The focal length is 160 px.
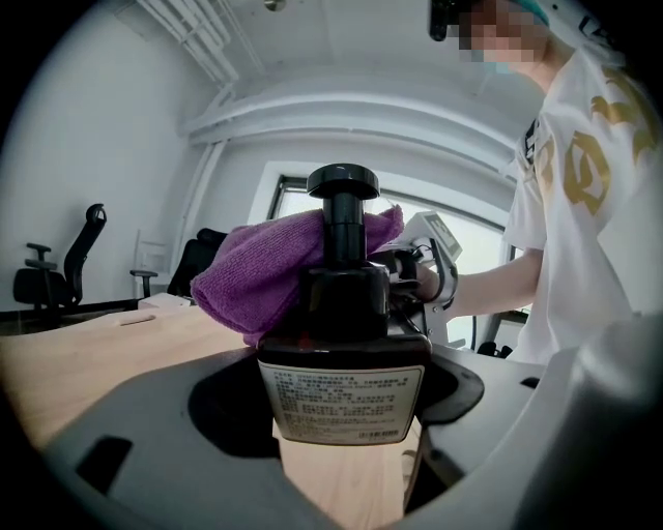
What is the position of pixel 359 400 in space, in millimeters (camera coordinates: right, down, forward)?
(14, 85, 81)

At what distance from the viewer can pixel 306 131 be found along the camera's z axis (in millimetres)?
1088

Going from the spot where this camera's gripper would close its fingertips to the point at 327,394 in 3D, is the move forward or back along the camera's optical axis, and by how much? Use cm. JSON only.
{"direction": "back", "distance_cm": 2.9}

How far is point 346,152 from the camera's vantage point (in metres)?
1.136

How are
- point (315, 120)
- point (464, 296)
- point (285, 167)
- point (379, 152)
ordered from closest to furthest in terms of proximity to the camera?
1. point (464, 296)
2. point (315, 120)
3. point (379, 152)
4. point (285, 167)

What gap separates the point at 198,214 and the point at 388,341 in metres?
2.175

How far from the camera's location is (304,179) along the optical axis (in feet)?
4.901

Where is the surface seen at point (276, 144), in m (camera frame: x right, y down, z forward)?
(-0.593, -1.183, 1.246)

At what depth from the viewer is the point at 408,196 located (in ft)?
4.390

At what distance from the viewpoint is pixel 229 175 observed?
4.386ft

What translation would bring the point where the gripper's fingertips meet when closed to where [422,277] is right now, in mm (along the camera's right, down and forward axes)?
(75, -42, 32)

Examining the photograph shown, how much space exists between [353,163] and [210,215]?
1529 millimetres

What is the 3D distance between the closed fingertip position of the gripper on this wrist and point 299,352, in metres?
0.041

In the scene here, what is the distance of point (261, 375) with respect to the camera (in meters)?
0.084

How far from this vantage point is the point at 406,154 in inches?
41.33

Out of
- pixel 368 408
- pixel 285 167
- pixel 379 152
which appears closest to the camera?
pixel 368 408

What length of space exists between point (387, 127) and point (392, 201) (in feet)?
2.190

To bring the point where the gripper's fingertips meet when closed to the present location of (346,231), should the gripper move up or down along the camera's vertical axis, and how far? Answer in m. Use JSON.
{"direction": "up", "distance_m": 0.076}

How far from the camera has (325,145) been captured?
1164 millimetres

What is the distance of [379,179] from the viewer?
1.221 metres

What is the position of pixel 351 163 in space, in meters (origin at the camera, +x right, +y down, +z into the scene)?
(0.118, -0.830, 1.129)

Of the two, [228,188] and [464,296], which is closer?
[464,296]

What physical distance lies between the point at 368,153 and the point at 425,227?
1.310 m

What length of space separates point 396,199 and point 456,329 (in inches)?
50.94

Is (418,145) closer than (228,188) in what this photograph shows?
Yes

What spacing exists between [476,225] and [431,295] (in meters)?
1.755

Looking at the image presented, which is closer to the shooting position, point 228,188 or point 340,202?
point 340,202
